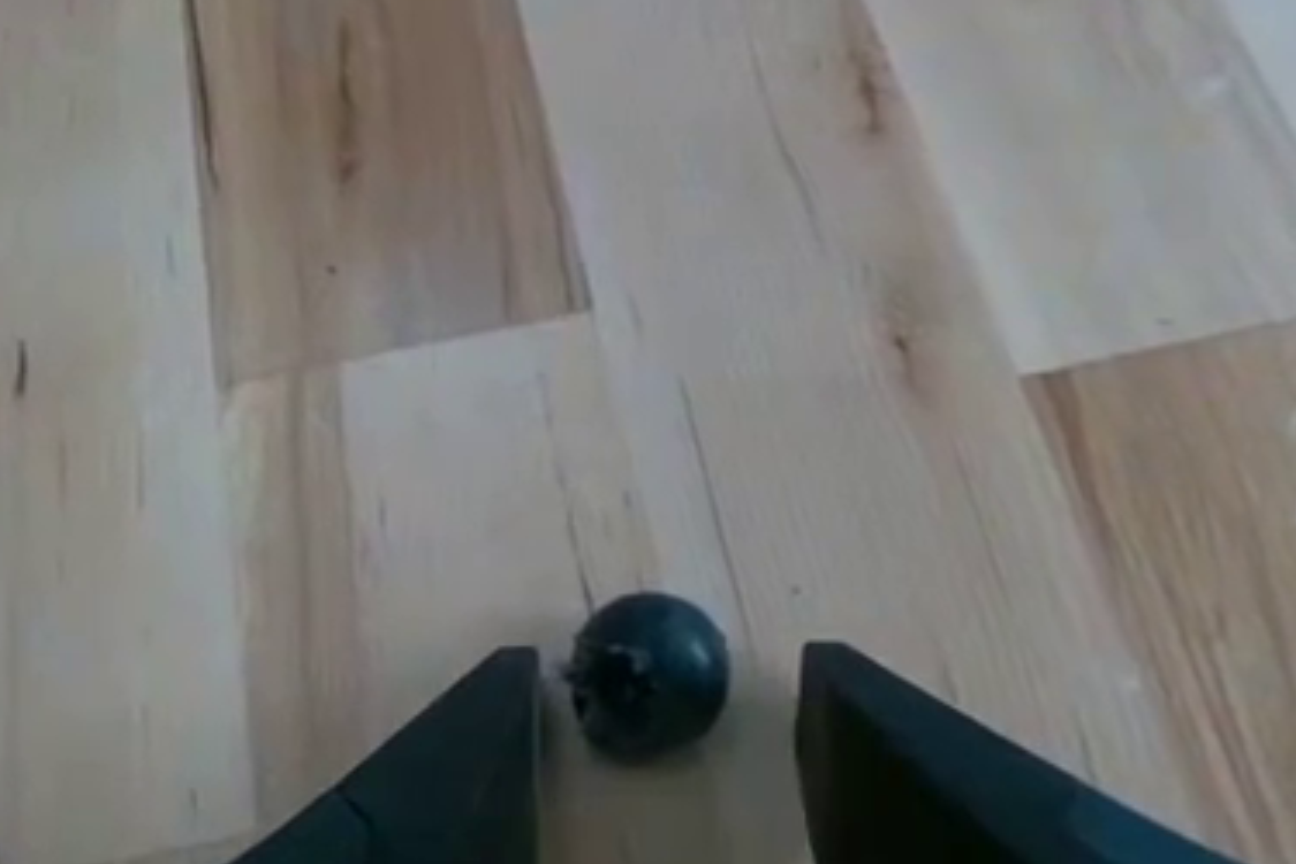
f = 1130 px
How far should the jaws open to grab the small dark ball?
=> The span of the small dark ball from edge to edge is 15 millimeters.
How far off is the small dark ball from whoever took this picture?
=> From the viewpoint of this photo, the small dark ball is 104 millimeters away.
